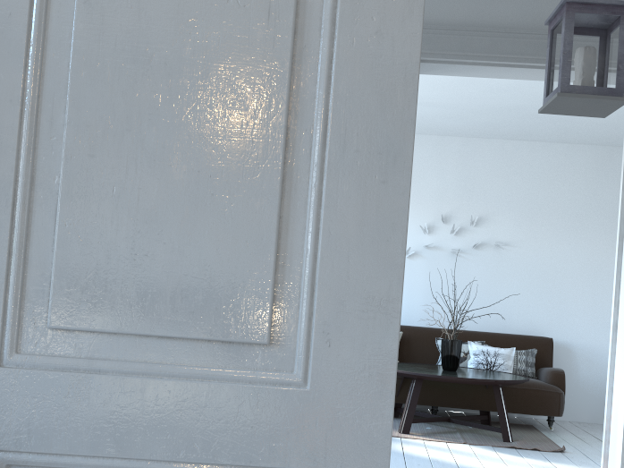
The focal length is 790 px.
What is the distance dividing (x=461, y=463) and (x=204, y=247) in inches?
180

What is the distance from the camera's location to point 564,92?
2.54 metres

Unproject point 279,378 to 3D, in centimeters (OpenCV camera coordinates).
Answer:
(-5, 20, 109)

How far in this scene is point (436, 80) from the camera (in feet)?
20.8

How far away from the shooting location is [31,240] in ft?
3.56

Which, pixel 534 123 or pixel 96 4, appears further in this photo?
pixel 534 123

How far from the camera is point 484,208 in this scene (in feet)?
26.7

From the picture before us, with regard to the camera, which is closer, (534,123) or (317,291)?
(317,291)

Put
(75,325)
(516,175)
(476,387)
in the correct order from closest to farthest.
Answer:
(75,325) < (476,387) < (516,175)

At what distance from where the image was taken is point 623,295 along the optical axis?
423 centimetres

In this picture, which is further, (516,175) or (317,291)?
(516,175)

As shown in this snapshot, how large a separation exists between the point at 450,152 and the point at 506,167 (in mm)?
593

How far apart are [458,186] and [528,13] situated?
13.1 ft

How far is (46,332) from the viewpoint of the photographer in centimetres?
108

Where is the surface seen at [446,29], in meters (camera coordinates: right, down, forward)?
(0.71, -1.07, 4.24)

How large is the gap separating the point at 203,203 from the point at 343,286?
23 centimetres

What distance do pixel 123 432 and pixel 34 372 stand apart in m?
0.15

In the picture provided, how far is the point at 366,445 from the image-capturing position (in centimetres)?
109

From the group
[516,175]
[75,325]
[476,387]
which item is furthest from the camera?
[516,175]

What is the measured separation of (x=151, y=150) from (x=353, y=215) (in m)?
0.29

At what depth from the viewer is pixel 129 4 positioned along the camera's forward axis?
111 cm

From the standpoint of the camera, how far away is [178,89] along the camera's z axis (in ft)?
3.64

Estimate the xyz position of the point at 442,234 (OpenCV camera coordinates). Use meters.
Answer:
(1.34, 0.01, 8.16)
